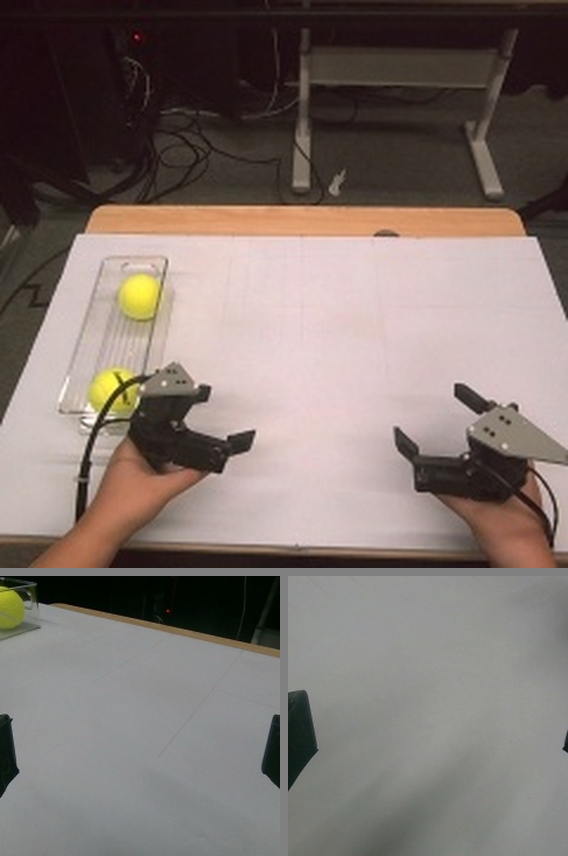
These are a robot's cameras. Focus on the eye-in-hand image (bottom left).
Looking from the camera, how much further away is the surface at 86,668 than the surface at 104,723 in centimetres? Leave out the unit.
8.9
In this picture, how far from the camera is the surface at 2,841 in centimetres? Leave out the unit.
13.9
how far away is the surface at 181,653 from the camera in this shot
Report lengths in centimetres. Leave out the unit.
38.4
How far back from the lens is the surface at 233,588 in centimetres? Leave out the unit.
142.8
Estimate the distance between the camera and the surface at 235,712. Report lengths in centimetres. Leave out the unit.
26.8
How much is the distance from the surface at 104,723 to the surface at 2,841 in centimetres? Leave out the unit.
12.5
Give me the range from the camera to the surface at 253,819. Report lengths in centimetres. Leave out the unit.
16.9
